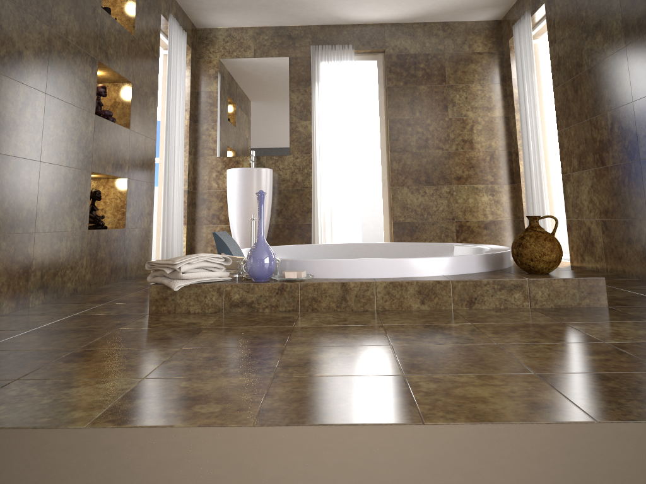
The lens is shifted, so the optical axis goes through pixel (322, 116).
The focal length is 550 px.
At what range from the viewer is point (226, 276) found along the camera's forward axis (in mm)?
2524

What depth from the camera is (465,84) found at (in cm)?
583

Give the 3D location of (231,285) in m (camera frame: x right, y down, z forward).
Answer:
(-0.40, 0.75, 2.41)

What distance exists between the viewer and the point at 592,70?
386cm

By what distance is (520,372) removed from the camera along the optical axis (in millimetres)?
1393

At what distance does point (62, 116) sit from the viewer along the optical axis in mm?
3023

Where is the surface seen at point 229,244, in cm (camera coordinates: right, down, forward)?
(-58, 80, 341)

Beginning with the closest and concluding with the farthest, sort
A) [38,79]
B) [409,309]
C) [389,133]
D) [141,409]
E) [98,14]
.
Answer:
[141,409]
[409,309]
[38,79]
[98,14]
[389,133]

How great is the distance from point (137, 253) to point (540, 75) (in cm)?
413

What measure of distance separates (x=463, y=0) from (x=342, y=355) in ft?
14.5

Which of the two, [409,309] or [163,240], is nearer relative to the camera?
[409,309]

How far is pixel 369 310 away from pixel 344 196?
3221 millimetres

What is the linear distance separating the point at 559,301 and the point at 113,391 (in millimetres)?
1861

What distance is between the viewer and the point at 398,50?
233 inches

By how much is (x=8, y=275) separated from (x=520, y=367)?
87.6 inches

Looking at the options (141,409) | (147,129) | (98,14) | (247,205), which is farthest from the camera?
(247,205)

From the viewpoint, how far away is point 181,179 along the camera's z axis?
514 centimetres

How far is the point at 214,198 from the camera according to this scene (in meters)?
5.68

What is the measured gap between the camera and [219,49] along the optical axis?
5.98 metres

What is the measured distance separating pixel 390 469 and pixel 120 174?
3.31 metres

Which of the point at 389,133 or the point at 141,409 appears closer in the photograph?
the point at 141,409

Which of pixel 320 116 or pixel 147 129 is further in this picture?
pixel 320 116

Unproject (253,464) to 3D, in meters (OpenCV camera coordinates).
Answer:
(-0.12, 0.58, 0.90)
